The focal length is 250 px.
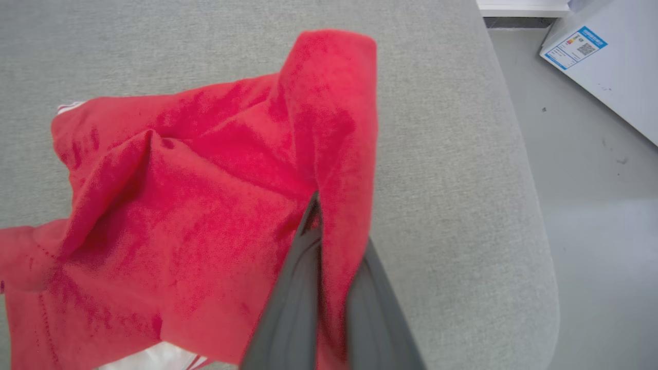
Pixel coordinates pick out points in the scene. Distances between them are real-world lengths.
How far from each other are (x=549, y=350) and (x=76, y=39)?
0.444 meters

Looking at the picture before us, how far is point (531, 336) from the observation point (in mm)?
185

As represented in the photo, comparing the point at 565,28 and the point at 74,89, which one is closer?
the point at 74,89

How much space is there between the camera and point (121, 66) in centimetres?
18.2

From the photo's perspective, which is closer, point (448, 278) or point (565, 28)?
point (448, 278)

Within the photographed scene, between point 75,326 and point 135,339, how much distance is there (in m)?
0.037

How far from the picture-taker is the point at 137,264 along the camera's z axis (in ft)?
0.472

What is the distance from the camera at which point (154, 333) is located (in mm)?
139

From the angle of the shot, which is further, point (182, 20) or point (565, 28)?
point (565, 28)

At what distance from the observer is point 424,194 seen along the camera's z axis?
190mm

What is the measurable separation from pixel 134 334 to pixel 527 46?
98.0 centimetres

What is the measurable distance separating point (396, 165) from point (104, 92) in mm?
222

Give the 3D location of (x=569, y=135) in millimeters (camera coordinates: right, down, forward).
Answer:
(632, -123, 631)

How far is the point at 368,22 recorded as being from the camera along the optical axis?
8.53 inches

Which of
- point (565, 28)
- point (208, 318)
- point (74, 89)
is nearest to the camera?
point (208, 318)

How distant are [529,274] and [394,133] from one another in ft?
0.506

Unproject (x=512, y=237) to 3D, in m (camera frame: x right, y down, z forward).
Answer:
(0.145, 0.044, 0.194)

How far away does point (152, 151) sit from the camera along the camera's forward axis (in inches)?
5.58

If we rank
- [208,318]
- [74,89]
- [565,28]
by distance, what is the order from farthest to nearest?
[565,28]
[74,89]
[208,318]

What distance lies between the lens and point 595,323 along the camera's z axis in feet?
1.768

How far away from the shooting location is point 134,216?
0.148m

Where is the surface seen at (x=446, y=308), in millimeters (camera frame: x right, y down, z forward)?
(86, 92, 179)

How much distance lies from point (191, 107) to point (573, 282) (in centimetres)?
82.0
